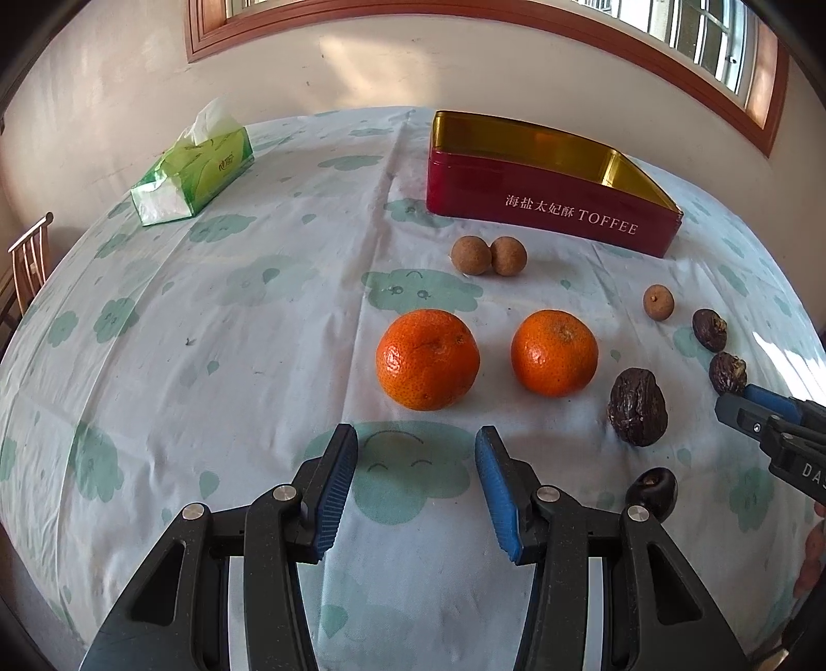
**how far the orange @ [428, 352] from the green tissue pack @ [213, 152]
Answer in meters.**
0.32 meters

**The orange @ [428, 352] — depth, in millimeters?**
About 116 millimeters from the camera.

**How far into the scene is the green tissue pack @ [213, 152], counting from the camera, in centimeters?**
Roughly 24 centimeters from the viewpoint.

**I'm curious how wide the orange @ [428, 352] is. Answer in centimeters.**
Best guess: 4 centimeters.

